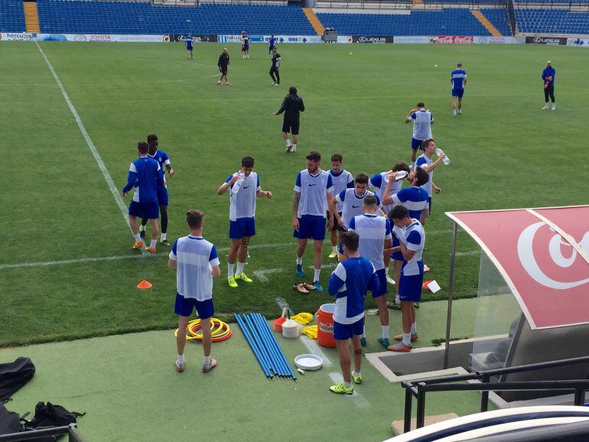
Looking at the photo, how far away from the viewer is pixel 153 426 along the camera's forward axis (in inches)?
262

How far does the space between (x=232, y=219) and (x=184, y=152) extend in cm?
834

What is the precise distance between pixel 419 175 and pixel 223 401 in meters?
4.39

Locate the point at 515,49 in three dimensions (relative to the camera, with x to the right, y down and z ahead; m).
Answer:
(17.44, -13.57, 52.81)

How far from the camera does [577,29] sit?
63.7 m

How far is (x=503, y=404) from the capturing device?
281 inches

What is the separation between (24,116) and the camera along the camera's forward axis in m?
21.6

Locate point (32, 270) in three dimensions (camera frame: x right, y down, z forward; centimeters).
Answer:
(-408, 77, 1040)

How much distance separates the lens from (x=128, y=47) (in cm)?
4594

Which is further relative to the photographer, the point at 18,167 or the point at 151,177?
the point at 18,167

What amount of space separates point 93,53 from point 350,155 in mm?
27724

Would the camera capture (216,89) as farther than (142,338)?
Yes

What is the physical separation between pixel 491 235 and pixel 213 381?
3.47 metres

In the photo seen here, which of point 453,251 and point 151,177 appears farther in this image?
point 151,177

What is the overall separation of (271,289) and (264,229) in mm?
2700

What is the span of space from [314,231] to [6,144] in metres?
11.5

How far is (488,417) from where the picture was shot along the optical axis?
9.74 feet

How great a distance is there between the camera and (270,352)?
26.7ft

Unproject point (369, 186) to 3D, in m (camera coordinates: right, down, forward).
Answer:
(1.30, -0.59, 11.63)

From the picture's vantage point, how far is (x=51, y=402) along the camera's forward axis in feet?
23.0

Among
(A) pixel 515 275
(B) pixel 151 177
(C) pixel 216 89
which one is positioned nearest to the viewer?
(A) pixel 515 275

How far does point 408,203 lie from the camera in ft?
32.0

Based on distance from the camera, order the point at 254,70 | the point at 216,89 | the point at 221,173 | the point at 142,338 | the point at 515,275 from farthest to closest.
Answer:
the point at 254,70, the point at 216,89, the point at 221,173, the point at 142,338, the point at 515,275
